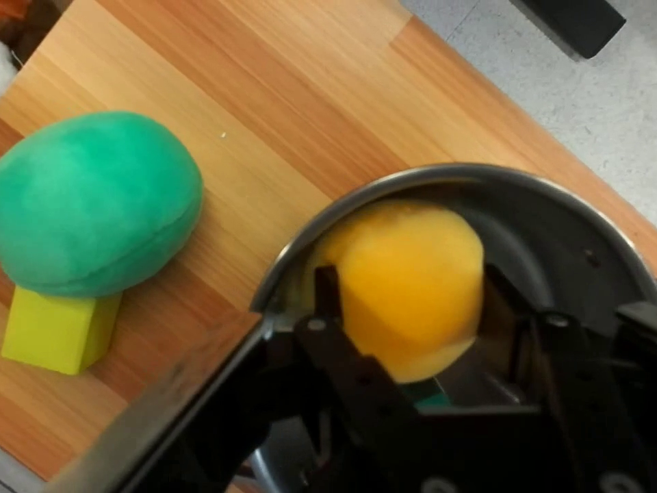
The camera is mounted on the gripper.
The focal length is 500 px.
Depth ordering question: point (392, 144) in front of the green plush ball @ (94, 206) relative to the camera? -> no
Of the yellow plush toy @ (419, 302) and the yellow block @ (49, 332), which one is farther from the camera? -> The yellow block.
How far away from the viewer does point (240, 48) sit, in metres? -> 0.202 metres, roughly.
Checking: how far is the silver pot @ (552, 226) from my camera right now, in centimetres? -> Close to 18.5 centimetres.
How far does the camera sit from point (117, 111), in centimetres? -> 16.7 centimetres.
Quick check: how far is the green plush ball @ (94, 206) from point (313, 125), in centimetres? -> About 9.2 centimetres, straight-line.
